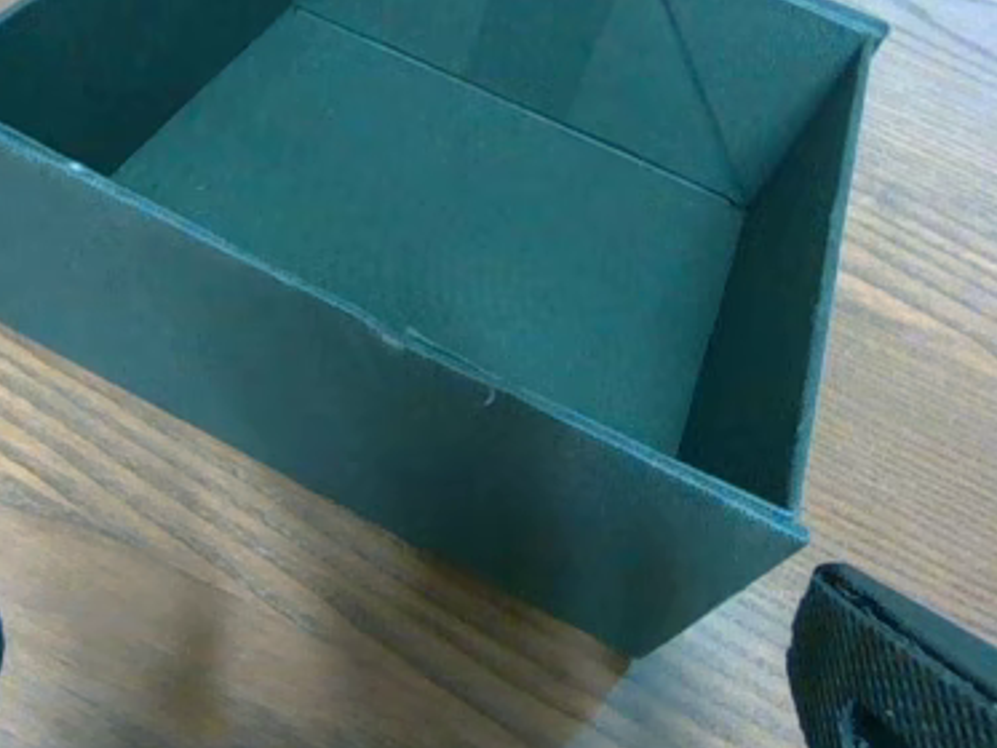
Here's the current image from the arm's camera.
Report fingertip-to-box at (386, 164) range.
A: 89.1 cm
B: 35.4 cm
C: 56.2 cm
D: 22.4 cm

D

